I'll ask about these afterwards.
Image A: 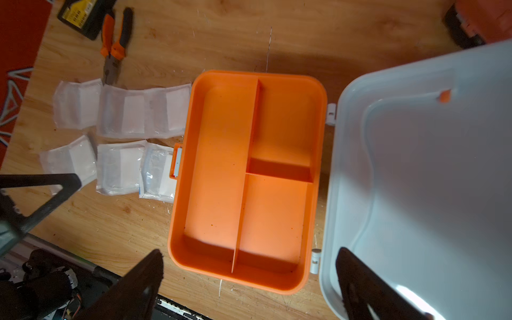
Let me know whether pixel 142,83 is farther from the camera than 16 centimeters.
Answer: Yes
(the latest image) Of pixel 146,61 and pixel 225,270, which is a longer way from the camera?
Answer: That would be pixel 146,61.
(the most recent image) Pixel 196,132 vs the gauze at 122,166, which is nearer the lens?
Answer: Pixel 196,132, by the look of it.
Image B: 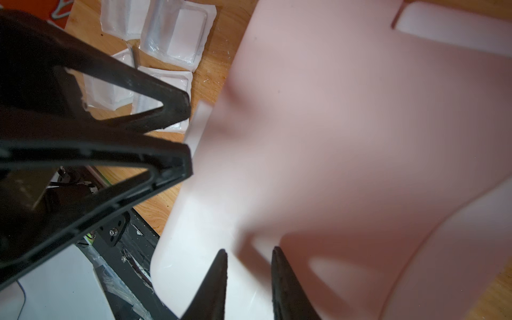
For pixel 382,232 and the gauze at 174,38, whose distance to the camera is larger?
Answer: The gauze at 174,38 lies farther out.
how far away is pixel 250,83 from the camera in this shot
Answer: The depth is 10.2 centimeters.
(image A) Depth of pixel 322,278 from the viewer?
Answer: Close to 18.3 centimeters.
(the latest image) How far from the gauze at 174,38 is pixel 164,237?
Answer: About 29.9 centimeters, straight-line.
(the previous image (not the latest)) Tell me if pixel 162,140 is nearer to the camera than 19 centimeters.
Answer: No
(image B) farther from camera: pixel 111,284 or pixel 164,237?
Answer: Pixel 111,284 is more distant.
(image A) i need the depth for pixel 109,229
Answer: Approximately 36.2 centimeters.
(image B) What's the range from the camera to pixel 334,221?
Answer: 8.7 centimeters.
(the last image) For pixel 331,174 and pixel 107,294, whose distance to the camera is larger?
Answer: Pixel 107,294 is the more distant one.
